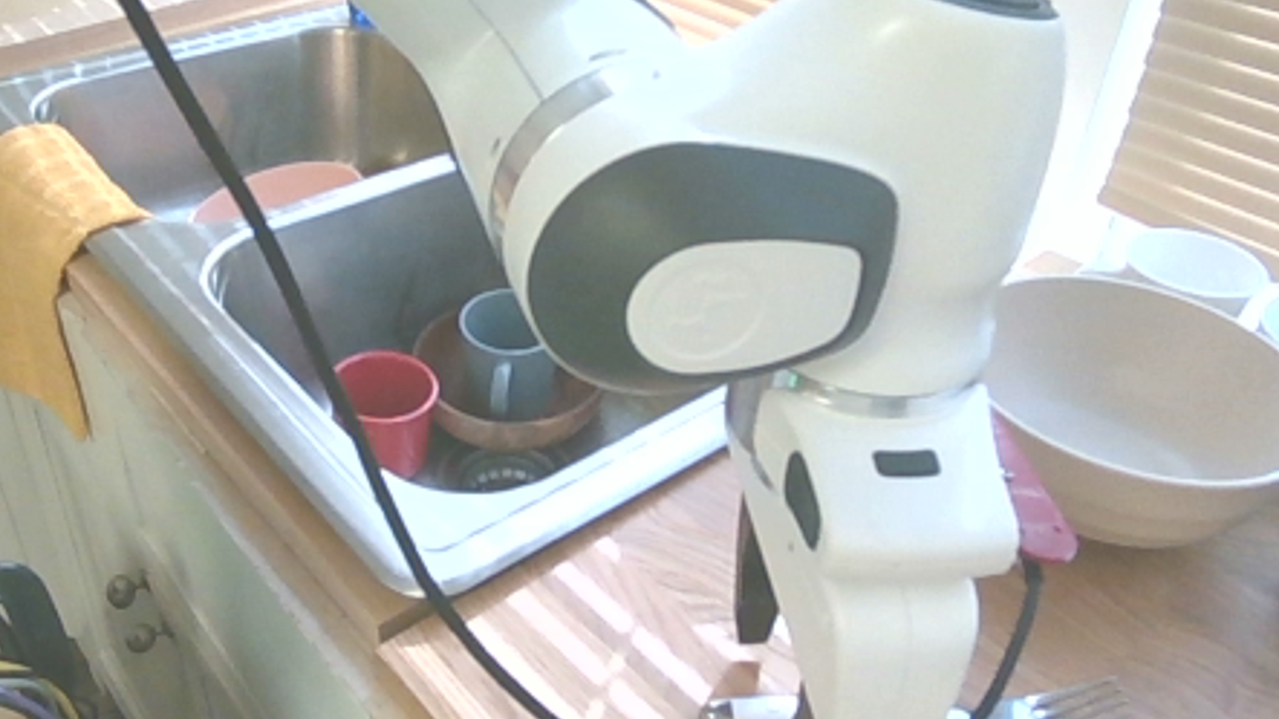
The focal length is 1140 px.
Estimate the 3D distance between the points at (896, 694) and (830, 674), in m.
0.02
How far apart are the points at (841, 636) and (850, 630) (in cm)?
0.3
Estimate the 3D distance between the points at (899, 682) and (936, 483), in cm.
6.7
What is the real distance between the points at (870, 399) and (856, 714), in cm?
10.5
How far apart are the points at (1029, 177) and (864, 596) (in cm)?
14.0
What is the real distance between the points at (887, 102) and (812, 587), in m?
0.18
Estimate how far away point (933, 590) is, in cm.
36.9
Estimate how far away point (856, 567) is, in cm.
35.8
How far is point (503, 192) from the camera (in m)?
0.35
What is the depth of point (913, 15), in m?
0.31
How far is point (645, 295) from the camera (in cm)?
31.8
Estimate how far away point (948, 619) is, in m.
0.37
